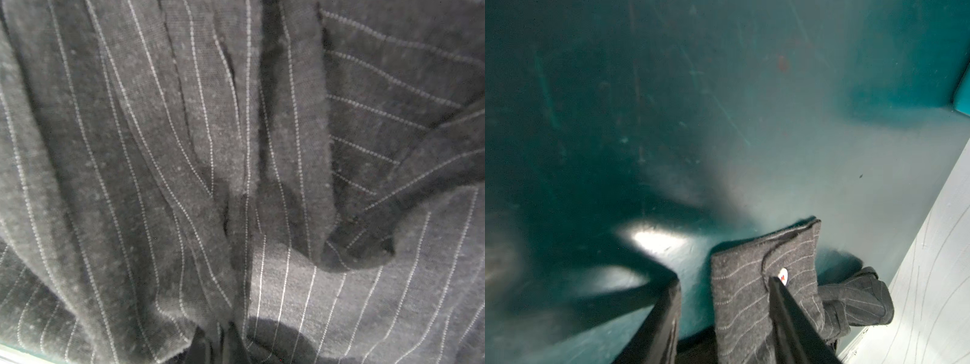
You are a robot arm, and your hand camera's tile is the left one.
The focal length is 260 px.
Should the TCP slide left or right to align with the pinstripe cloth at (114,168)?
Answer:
left
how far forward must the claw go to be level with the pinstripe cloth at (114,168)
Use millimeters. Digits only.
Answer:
31
